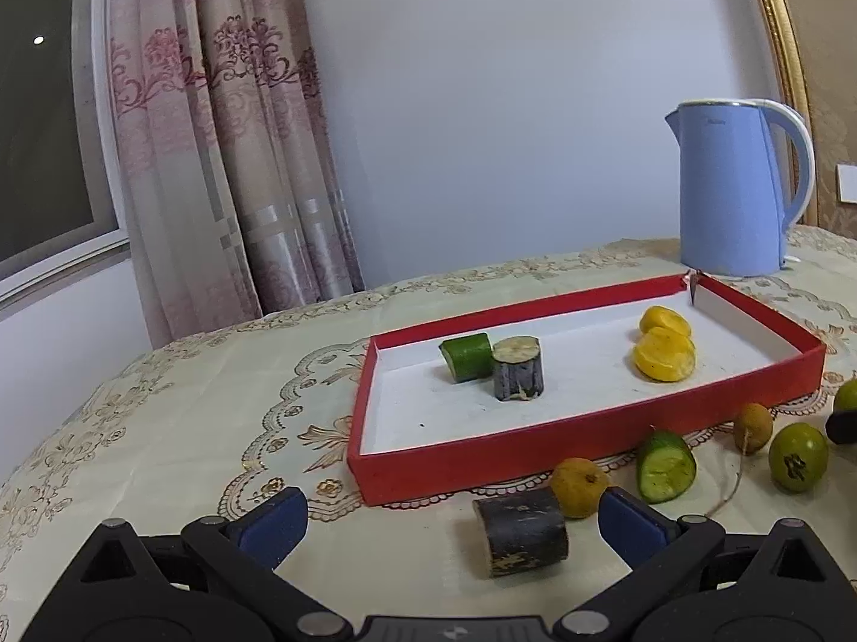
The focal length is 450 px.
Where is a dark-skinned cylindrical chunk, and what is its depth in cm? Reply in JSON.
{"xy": [521, 539], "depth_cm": 17.0}
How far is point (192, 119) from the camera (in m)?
0.725
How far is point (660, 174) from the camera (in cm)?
108.3
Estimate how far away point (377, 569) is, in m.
0.199
